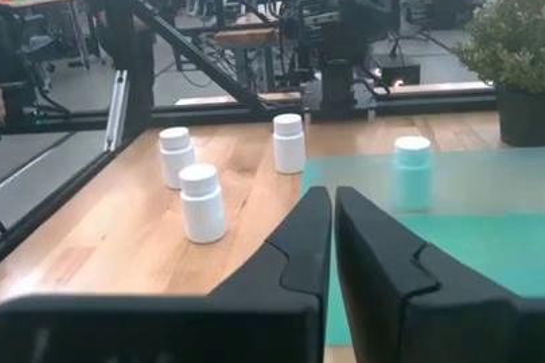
Looking at this photo, which direction (right or left) should the gripper shift to avoid the cap seen at (287, 121)?
Answer: right
Is the bottle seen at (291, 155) within a 300 mm straight-line reach from the fingertips of the gripper?
Answer: nope
